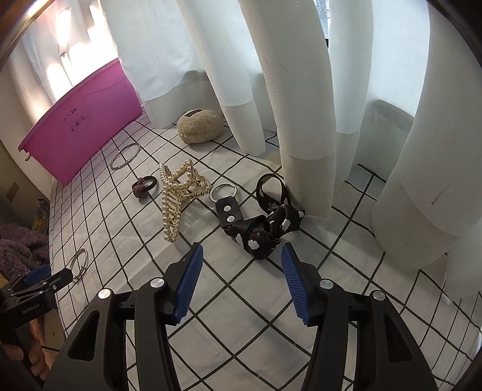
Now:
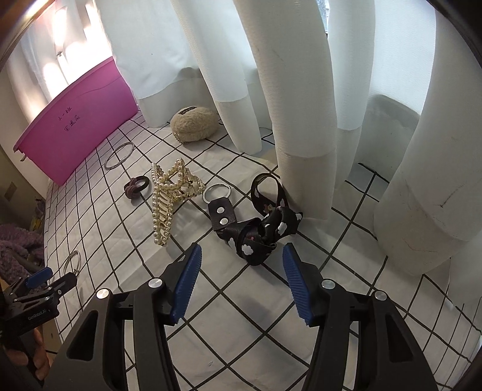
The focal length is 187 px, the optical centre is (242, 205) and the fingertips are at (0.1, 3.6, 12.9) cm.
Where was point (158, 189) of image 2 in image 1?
[167, 188]
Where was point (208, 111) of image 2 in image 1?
[213, 114]
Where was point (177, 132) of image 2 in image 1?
[184, 134]
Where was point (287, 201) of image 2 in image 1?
[290, 200]
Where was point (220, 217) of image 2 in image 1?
[226, 215]
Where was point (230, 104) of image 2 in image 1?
[236, 108]
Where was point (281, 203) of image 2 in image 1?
[285, 201]
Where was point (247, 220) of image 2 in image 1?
[253, 218]
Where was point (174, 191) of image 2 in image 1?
[182, 191]
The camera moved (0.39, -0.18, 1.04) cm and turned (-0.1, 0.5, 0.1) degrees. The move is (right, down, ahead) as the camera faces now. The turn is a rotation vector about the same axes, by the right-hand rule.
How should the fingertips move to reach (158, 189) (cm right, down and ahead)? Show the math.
In image 1: (167, 188)
Lens distortion: small
Without the rotation = (167, 188) rotated by (0.1, -0.5, -0.1) degrees = (165, 188)
Parallax in x = 165 - 158 = 7 px, too small to triangulate
Depth ~ 17.0 cm
Right of the camera ~ -8.4 cm
Down from the camera ~ -1.6 cm
From the fingertips = (right, down, depth) - fingertips = (-8.4, -1.6, 17.0) - (0.1, 3.6, 12.9) = (-8.5, -5.2, 4.1) cm
If I closed now, would that point be between the fingertips? no
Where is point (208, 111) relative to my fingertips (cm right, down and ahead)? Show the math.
In image 1: (213, 114)
Lens distortion: too large to triangulate
Depth ~ 22.8 cm
Right of the camera ~ -4.7 cm
Down from the camera ~ -12.7 cm
From the fingertips = (right, down, depth) - fingertips = (-4.7, -12.7, 22.8) - (0.1, 3.6, 12.9) = (-4.8, -16.3, 9.9) cm
If I closed now, would that point be between the fingertips? no
